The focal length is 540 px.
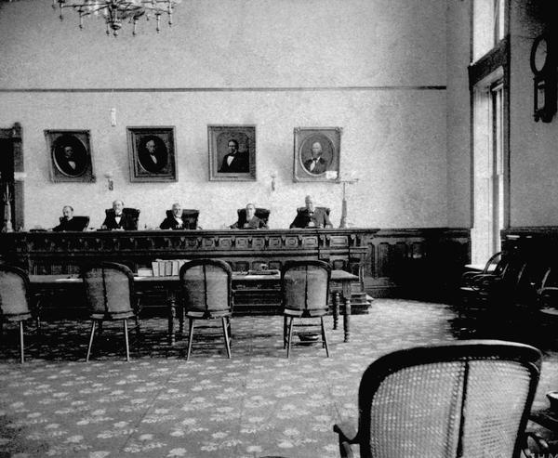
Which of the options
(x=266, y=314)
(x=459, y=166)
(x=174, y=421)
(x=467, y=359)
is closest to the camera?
(x=467, y=359)

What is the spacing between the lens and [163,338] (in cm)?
655

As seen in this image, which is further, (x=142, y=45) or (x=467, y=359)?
(x=142, y=45)

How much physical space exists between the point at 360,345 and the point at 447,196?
558cm

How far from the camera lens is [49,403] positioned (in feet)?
13.5

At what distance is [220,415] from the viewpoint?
379 cm

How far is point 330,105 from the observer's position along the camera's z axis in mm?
10688

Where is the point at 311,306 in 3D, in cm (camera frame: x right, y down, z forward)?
(32, 78, 543)

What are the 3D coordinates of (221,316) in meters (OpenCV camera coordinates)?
(-0.57, 0.87, 5.37)

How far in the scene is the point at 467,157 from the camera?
32.0ft

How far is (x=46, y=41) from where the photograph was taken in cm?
1060

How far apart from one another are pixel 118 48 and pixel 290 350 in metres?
7.67

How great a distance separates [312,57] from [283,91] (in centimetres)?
91

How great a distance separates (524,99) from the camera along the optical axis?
735cm

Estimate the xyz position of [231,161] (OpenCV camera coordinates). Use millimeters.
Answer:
(-950, -1346, 10648)

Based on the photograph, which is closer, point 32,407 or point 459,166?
point 32,407

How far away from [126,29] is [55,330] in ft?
20.6

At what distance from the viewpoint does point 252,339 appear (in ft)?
21.0

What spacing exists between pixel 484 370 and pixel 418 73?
394 inches

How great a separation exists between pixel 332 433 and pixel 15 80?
998 cm

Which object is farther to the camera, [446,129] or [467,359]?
[446,129]

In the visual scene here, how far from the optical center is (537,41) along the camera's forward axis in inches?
267

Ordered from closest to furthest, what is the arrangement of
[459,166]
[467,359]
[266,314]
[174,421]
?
[467,359]
[174,421]
[266,314]
[459,166]
